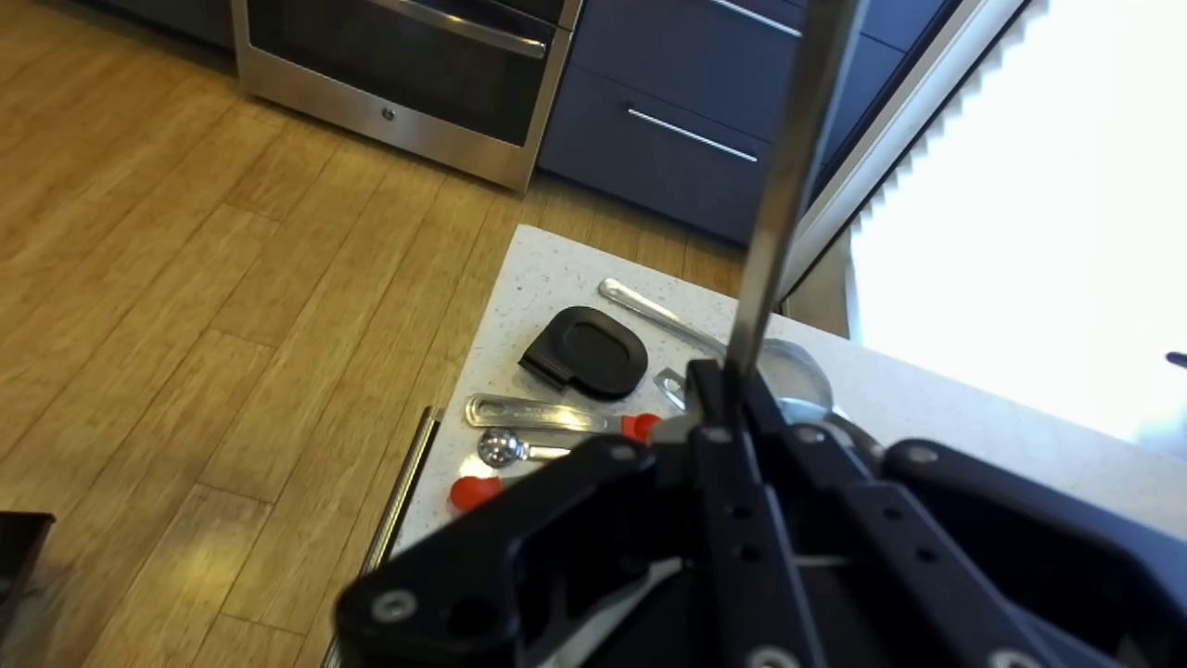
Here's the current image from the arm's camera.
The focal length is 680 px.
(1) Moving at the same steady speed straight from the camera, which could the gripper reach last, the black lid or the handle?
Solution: the black lid
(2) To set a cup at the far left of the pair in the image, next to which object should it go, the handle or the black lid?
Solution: the black lid
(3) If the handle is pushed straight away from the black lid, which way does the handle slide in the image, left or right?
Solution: right
